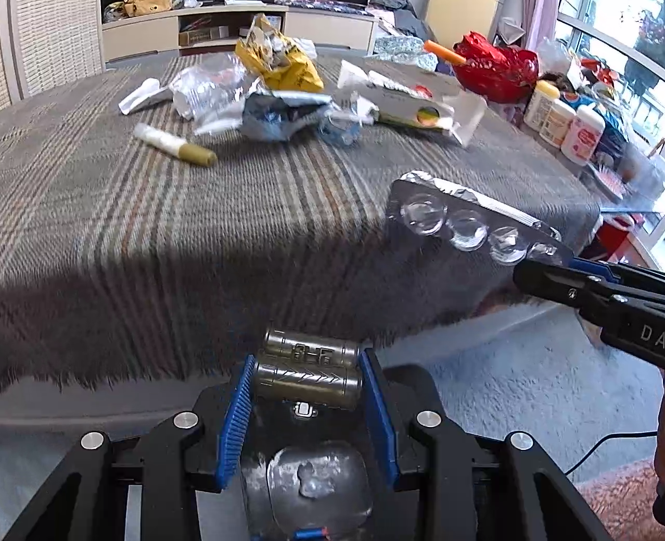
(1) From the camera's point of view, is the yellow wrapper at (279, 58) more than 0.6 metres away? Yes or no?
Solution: no
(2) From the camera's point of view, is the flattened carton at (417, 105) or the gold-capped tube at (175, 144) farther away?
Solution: My answer is the flattened carton.
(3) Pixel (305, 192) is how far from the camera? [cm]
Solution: 19.5 centimetres from the camera.
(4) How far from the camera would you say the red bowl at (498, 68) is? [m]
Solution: Its depth is about 0.475 metres.
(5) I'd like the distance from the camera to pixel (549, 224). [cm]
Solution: It's 27.0 centimetres away.
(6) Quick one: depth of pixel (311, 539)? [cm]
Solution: Looks like 32.5 centimetres.
